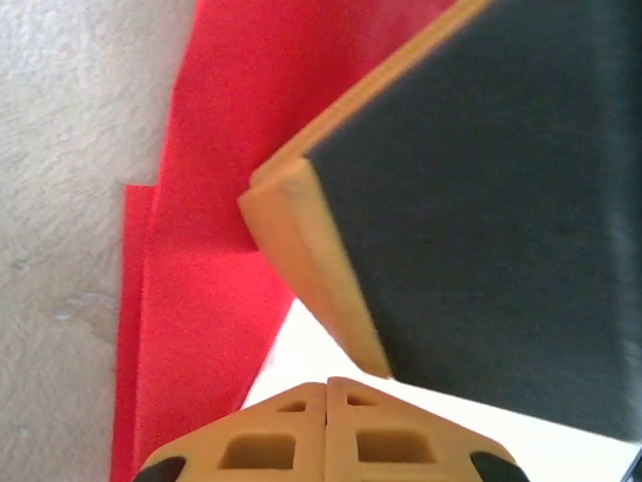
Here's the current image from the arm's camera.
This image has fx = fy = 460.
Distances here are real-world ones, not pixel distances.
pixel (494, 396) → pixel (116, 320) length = 6 centimeters.
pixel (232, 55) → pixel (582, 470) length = 27 centimeters.
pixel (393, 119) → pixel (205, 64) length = 5 centimeters.
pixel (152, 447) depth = 9 centimeters.
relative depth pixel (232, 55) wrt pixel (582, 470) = -16 centimeters.
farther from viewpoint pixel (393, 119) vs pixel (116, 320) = Pixel (116, 320).
